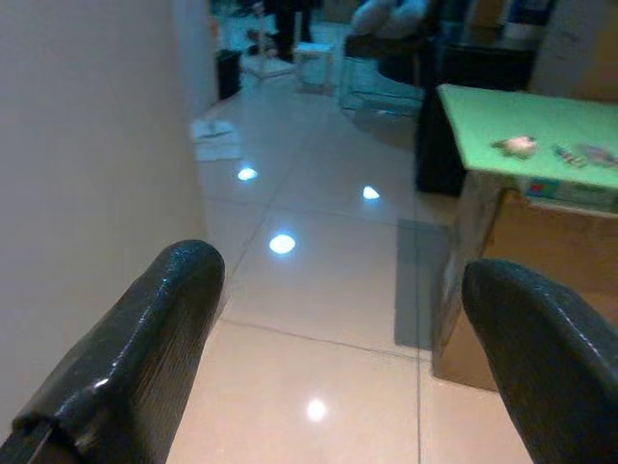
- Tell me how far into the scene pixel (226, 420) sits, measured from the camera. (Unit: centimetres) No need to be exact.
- Approx. 83 cm
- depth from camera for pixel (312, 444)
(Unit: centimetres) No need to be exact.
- Approx. 80 cm
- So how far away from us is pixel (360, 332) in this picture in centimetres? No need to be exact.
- Approx. 100 cm
